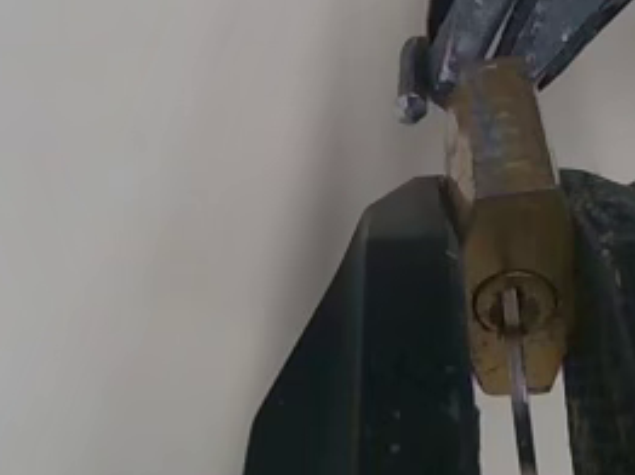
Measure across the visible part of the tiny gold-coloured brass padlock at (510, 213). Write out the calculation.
Physical size ≈ 3.4 cm
Endpoints: (490, 62), (535, 391)
Size in pixels = √((535 − 490)² + (391 − 62)²) = 332 px
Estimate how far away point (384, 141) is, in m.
0.275
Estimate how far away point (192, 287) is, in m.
0.232
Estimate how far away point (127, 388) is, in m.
0.210
